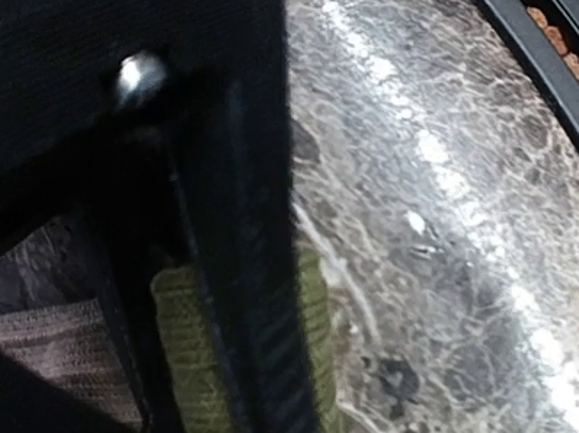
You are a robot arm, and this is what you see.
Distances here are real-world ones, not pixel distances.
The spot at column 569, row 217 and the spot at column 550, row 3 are 2 inches apart.
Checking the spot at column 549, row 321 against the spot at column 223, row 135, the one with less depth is the spot at column 223, row 135.
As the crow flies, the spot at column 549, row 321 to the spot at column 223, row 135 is 3 inches.
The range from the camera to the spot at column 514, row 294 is 4 inches.
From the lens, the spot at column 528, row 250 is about 4 inches away.
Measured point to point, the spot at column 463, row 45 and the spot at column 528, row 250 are 2 inches apart.
